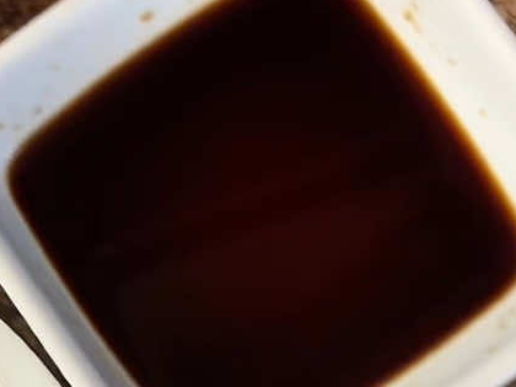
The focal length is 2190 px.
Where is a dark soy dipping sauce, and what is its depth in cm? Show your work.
Location: (268, 213)
Opposite edges: (32, 227), (505, 198)
Size in pixels = sqrt((505 - 32)^2 + (227 - 198)^2) = 474 px
Actual size: about 7.0 cm
Distance = focal length * actual size / size in pixels = 2190 * 7.0 / 474 = 32.3 cm
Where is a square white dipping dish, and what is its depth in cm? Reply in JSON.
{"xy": [453, 69], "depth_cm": 31.7}
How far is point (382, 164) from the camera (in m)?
0.33
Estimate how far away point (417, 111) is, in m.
0.32
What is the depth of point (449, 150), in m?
0.32
